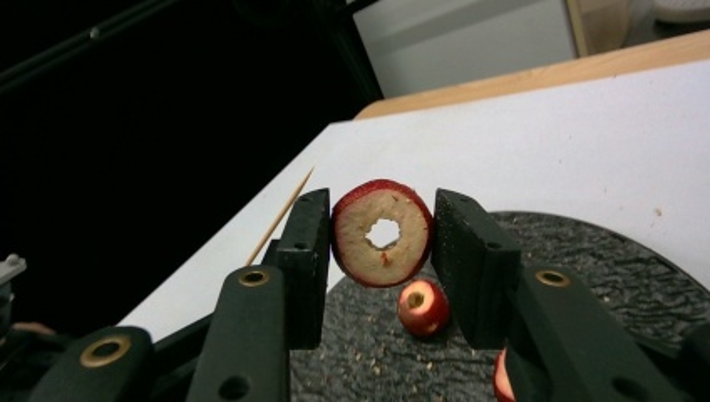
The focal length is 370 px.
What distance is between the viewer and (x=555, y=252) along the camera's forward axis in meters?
0.190

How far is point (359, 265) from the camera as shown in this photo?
10.2cm

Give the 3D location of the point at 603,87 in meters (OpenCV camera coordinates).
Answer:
(0.213, -0.096, 0.307)

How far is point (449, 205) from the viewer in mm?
95

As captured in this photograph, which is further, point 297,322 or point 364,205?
point 364,205

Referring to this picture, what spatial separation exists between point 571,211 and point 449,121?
8.32 inches

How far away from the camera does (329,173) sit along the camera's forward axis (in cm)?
47.8

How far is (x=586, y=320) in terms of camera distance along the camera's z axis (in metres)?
0.056

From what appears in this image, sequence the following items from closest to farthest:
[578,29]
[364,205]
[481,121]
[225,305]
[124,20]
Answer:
[225,305] → [364,205] → [481,121] → [124,20] → [578,29]

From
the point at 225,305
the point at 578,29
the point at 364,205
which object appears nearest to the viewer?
the point at 225,305

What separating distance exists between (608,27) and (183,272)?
1.721m

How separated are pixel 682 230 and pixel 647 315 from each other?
6.8cm

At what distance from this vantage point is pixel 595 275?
17.0 cm

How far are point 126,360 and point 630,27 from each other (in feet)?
7.008

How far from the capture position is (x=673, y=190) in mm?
201

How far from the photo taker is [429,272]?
0.753 ft

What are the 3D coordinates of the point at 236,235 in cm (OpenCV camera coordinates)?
(-15.5, 4.6, 48.0)

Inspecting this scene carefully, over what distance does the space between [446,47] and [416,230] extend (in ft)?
5.498

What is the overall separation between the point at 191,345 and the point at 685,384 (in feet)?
0.259

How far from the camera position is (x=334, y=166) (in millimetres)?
486

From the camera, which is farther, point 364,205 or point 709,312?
point 709,312

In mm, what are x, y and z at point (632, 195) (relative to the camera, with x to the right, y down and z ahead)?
(163, -3, 212)

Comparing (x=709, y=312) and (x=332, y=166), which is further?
(x=332, y=166)
